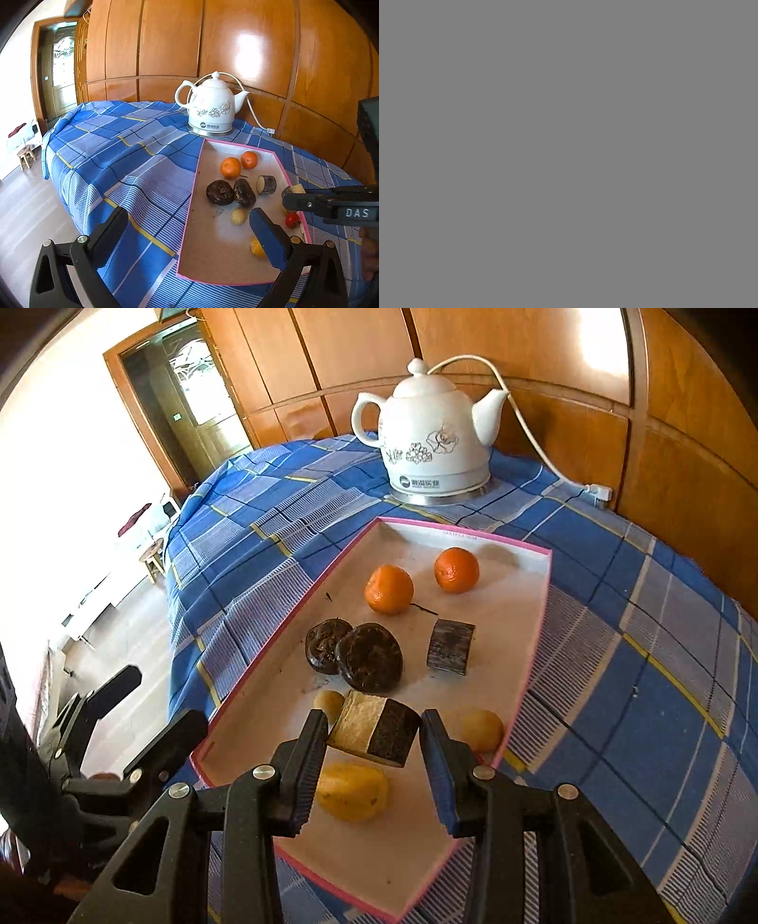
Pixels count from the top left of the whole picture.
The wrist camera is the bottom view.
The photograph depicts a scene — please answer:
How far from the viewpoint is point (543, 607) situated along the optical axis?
18.6 centimetres

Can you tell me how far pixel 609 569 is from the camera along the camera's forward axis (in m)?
0.227

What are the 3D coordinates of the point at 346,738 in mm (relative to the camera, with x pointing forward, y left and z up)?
(106, 10, -38)

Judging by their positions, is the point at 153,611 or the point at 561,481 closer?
the point at 561,481

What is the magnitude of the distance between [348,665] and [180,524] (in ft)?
2.414

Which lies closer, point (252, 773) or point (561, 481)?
point (252, 773)

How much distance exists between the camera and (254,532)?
0.405 m

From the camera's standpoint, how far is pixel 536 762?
15.9cm

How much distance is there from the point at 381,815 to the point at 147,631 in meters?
1.772

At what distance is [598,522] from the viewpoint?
269 millimetres

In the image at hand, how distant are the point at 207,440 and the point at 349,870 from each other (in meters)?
4.660

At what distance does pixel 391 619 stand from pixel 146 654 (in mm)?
1545

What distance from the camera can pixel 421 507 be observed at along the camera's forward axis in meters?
0.349

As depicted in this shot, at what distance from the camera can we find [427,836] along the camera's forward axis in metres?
0.146

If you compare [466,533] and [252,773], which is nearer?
[252,773]

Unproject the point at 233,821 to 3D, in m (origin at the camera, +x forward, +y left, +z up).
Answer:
(0.054, 0.034, -0.044)

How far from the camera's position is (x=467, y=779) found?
0.074 metres
